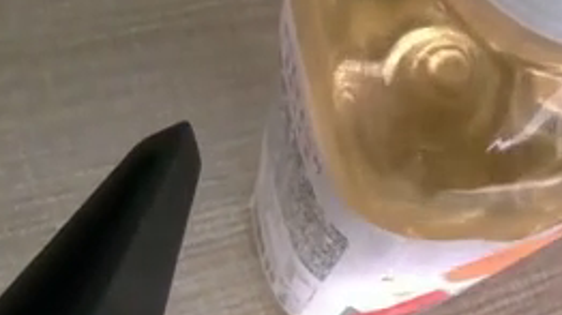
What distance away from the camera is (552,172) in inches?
3.74

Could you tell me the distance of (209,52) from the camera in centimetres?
26.2

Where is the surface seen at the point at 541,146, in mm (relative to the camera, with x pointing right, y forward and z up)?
(37, 94, 2)

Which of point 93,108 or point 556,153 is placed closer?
point 556,153

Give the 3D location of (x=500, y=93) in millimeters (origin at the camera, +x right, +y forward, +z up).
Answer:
(30, 92, 9)

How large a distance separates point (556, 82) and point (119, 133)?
18.3cm

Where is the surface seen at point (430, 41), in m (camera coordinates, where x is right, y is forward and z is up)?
(0.020, 0.094, 0.016)

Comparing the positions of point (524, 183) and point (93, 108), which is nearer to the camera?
point (524, 183)

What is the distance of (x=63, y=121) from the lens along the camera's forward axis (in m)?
0.25

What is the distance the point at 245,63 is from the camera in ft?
0.86

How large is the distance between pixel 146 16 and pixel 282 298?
0.12 metres

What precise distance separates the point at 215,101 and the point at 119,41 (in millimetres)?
39

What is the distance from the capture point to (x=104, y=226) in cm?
9.8

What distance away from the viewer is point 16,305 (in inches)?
3.36

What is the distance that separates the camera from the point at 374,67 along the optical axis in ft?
0.33

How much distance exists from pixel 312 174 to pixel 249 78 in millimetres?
141

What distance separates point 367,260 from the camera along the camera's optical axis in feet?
0.41

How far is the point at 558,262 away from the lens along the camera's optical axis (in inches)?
9.50

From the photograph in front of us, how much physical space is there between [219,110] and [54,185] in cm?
5.8

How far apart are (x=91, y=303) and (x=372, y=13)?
5.2 cm

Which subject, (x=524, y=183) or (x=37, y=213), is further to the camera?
(x=37, y=213)
